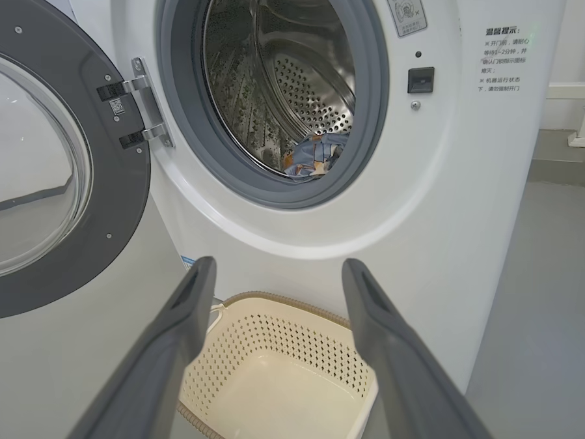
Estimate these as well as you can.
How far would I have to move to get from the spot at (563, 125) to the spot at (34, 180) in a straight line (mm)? 1234 mm
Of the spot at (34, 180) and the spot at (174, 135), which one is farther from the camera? the spot at (174, 135)
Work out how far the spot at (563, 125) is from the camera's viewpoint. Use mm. 909 mm
